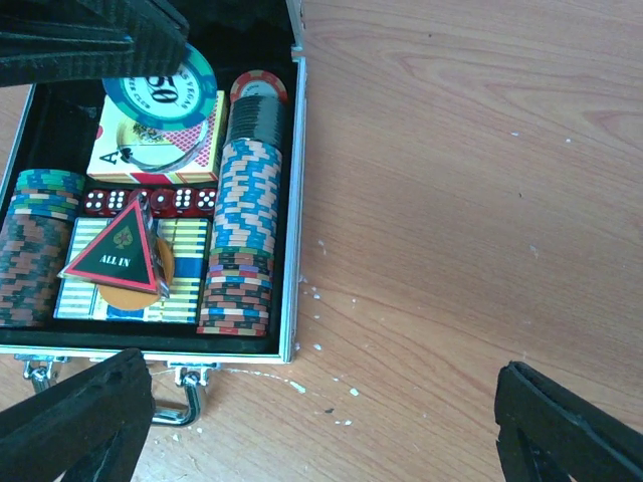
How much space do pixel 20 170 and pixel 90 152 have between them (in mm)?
46

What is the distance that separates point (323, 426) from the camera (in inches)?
9.16

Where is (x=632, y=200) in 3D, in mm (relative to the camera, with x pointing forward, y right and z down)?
(254, 204, -25)

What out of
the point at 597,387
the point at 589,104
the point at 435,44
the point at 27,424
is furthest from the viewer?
the point at 435,44

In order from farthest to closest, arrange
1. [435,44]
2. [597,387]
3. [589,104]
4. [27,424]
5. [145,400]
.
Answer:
[435,44], [589,104], [597,387], [145,400], [27,424]

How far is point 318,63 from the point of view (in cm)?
30.9

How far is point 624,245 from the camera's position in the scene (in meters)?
0.246

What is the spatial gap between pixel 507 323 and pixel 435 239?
0.222 feet

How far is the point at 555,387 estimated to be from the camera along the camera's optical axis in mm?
76

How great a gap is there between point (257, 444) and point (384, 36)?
1.009ft

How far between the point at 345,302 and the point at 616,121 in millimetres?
228

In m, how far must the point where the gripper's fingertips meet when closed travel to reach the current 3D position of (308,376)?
0.155

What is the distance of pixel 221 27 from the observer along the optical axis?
26.3 centimetres

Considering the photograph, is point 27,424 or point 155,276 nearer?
point 27,424

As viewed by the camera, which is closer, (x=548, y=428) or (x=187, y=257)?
(x=548, y=428)

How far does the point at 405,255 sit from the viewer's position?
0.258m

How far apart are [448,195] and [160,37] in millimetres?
202

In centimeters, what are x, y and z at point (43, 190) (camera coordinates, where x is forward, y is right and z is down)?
(25.1, -17.9, -3.2)

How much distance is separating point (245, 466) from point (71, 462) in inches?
7.40

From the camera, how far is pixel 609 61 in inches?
11.22

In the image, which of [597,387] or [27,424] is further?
[597,387]

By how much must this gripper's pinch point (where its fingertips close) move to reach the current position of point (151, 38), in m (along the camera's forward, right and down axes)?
(0.028, -0.056, -0.097)

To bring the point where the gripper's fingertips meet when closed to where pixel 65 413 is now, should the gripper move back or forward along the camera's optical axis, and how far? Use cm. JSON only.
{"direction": "back", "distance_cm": 3.1}

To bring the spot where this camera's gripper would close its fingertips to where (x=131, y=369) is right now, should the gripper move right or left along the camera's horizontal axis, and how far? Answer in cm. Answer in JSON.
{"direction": "left", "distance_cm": 4.3}

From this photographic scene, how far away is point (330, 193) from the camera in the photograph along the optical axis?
0.276 meters

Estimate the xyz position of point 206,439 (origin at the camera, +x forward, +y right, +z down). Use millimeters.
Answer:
(237, -70, 121)

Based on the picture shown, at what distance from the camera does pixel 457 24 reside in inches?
12.13
